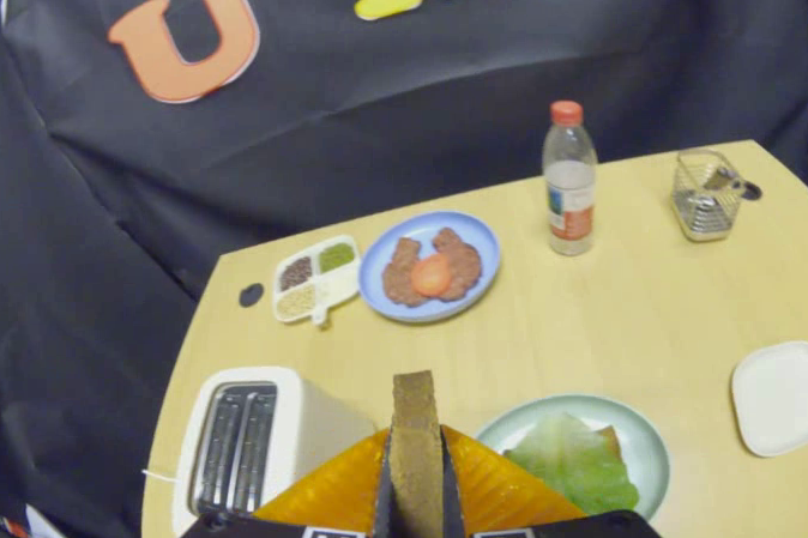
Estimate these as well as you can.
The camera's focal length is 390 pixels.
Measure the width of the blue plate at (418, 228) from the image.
21.3 cm.
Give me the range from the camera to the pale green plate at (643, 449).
27.6 cm.
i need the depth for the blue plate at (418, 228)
61.3 cm.
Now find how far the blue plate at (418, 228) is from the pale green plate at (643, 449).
47.9 cm.
